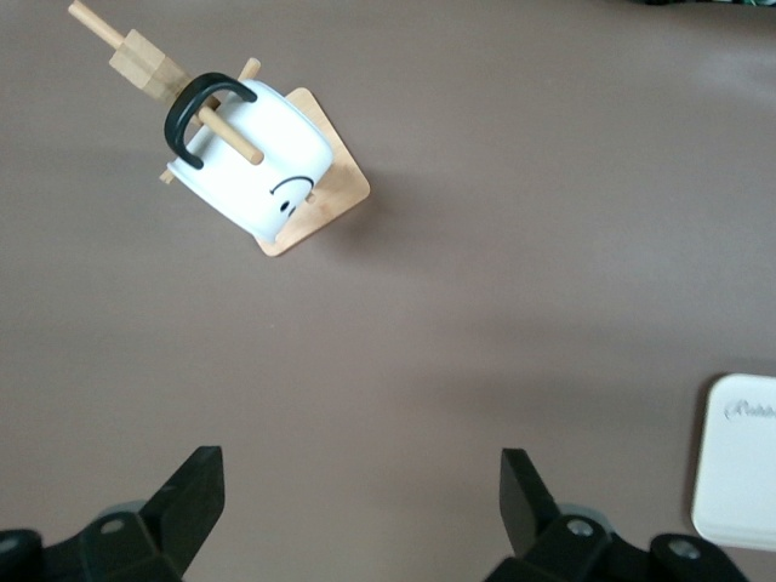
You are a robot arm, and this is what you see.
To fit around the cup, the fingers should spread 11 cm.
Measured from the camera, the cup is 32 cm away.
